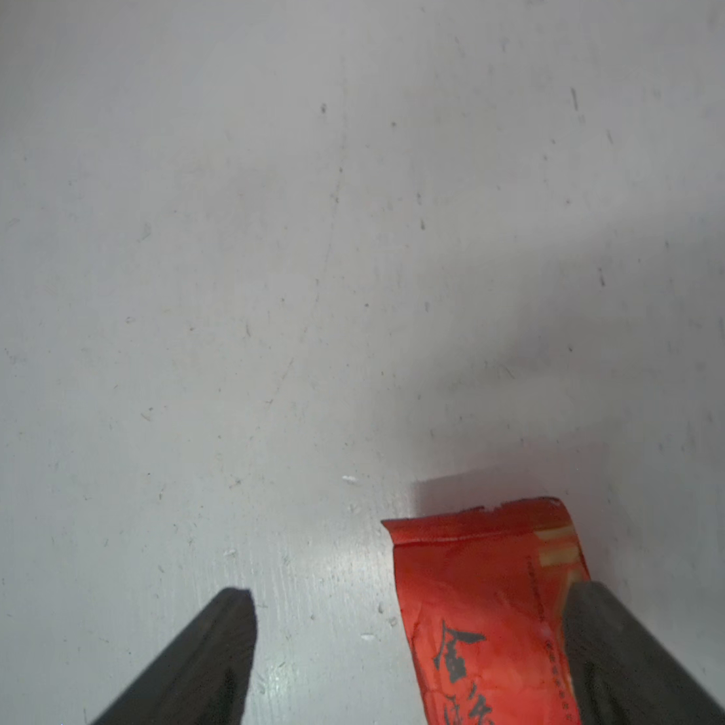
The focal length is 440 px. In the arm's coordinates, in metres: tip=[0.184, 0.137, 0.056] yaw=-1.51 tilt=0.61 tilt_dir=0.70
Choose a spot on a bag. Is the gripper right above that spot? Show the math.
Bag: at (483, 606)
Spot straight below the gripper: (422, 539)
Offset right in the image ≈ 0.018 m
Offset up in the image ≈ -0.013 m
Image right, in the arm's axes = (cos(yaw), sin(yaw)) = (cos(-1.51), sin(-1.51)) = (0.061, -0.998)
Image up, in the arm's axes = (-sin(yaw), cos(yaw)) = (0.998, 0.061)
Move = offset right · image right + offset up · image up = 0.018 · (0.061, -0.998) + (-0.013) · (0.998, 0.061) = (-0.012, -0.019) m
Goal = tip + move = (0.184, 0.137) + (-0.012, -0.019) = (0.172, 0.118) m
Distance to move = √((-0.012)² + (-0.019)²) = 0.022 m
Lined up (within 0.02 m)? 0.022 ≥ 0.02, so no
